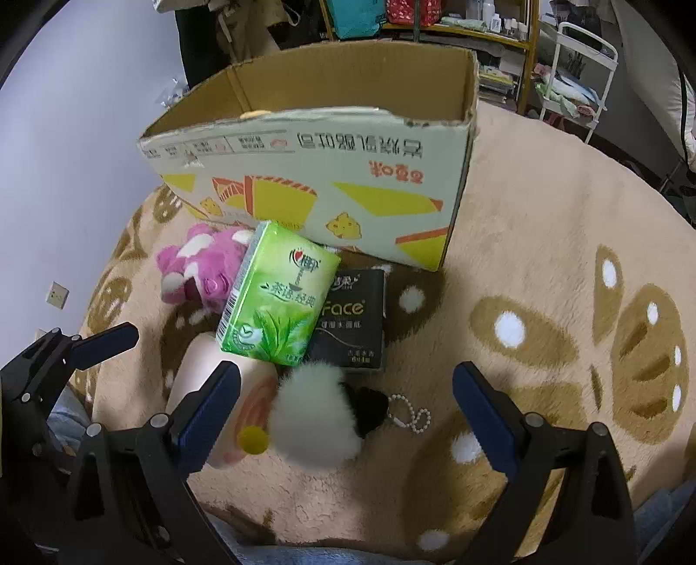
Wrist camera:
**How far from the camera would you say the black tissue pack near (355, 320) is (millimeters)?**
approximately 158 millimeters

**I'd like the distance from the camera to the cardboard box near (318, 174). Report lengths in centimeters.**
approximately 12.7 centimeters

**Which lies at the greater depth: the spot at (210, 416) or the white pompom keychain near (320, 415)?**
the white pompom keychain near (320, 415)

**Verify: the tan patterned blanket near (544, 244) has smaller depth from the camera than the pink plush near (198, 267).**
no

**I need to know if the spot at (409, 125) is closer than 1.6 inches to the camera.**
no

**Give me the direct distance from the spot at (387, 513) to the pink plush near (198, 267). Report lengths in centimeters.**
approximately 19.8 centimeters

